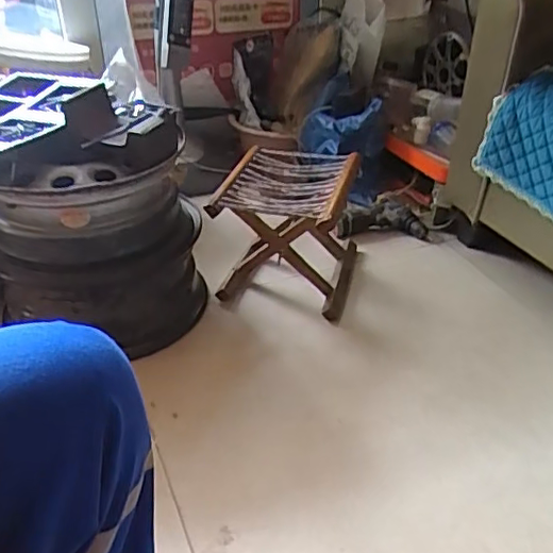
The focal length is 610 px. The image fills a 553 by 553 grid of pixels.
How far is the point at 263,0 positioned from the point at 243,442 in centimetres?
103.2

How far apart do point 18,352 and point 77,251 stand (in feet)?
2.29

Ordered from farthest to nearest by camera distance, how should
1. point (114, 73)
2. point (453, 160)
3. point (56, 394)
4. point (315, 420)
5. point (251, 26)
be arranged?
point (251, 26) → point (114, 73) → point (453, 160) → point (315, 420) → point (56, 394)

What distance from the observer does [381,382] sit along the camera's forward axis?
1.09 m

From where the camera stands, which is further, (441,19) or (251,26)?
(251,26)

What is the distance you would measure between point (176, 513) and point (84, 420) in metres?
0.57

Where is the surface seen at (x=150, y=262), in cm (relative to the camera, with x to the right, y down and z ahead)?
(-22.2, -2.5, 107.1)

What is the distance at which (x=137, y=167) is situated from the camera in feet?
3.22

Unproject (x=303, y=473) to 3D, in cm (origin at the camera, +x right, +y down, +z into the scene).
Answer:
(4.3, 31.0, 93.6)

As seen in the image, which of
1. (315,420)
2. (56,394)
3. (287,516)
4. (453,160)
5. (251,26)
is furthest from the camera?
(251,26)

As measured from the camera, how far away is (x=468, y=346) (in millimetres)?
1159

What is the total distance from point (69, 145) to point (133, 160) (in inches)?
3.96

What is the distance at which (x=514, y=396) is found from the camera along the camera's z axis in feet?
3.48

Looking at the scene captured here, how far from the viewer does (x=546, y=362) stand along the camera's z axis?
3.615ft

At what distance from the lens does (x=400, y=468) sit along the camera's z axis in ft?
3.08

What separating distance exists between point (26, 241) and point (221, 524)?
559 mm

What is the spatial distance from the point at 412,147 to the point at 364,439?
71.0 centimetres

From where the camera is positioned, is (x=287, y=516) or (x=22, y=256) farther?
(x=22, y=256)

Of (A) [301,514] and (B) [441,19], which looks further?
(B) [441,19]

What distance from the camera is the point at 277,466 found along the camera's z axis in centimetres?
95.1

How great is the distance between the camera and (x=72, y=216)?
0.97 m

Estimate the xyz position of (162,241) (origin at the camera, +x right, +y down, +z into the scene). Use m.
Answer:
(-0.206, -0.061, 1.094)

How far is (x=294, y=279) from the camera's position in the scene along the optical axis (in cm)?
131.2
